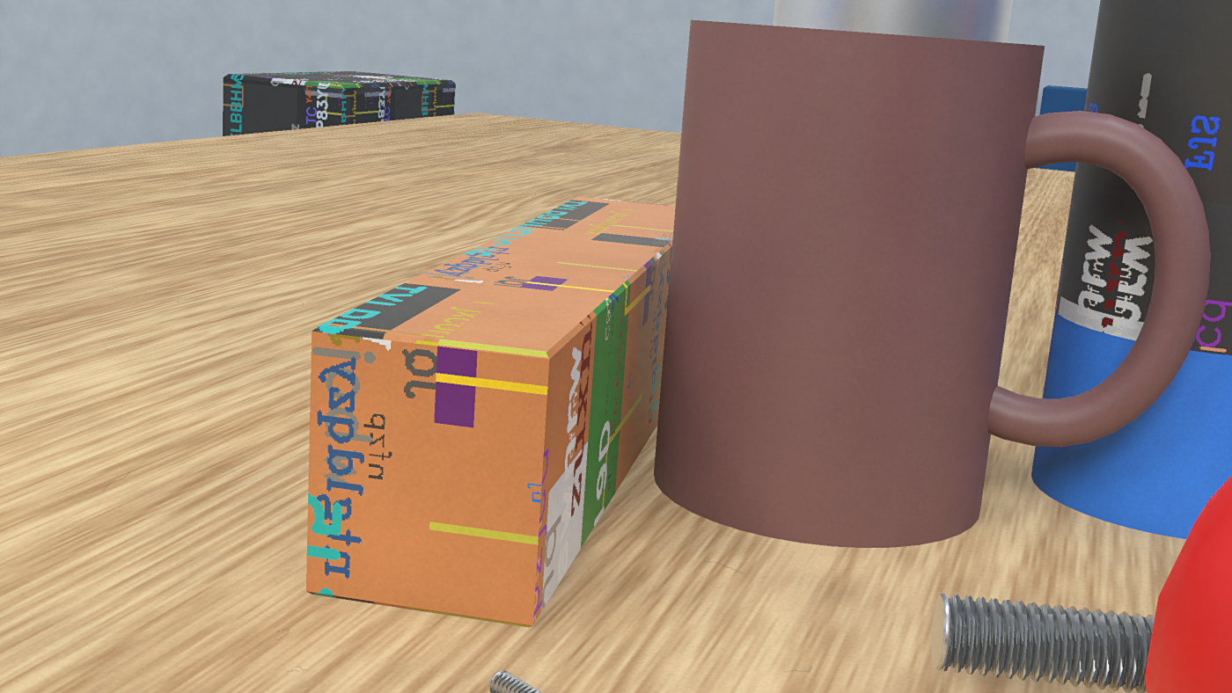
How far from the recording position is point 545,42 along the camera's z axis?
151.00 inches

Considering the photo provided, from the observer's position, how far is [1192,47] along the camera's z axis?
0.276 metres

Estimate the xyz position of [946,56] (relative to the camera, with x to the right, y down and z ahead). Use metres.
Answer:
(0.060, -0.053, 0.254)

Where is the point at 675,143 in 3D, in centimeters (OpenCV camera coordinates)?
(4.8, -16.6, 114.2)

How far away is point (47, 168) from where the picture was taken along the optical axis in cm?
72.7

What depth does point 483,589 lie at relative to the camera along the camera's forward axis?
22.7 centimetres

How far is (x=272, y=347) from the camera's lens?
1.296 feet

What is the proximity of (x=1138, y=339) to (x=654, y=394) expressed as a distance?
0.111 metres

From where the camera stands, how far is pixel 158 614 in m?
0.223

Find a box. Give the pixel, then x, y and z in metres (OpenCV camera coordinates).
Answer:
(487, 414), at (-0.020, 0.011, 0.221)

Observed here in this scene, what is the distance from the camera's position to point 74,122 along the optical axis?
14.135 ft

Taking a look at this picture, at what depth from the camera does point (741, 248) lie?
0.270 meters

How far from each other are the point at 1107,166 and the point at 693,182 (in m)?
0.080

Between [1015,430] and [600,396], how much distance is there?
87 millimetres

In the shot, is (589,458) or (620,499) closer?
(589,458)

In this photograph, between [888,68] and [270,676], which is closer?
[270,676]

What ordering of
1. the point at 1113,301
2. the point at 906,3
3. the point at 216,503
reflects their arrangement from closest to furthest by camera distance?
1. the point at 216,503
2. the point at 1113,301
3. the point at 906,3

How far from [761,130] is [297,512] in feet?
0.379
